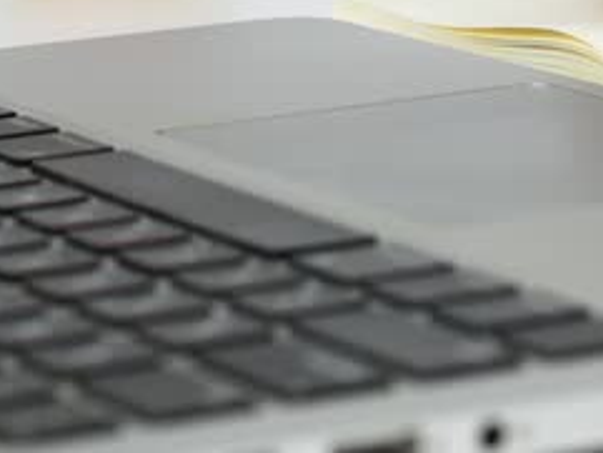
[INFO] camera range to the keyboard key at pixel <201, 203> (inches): 26
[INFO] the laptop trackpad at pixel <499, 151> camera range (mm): 707
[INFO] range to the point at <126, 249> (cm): 63
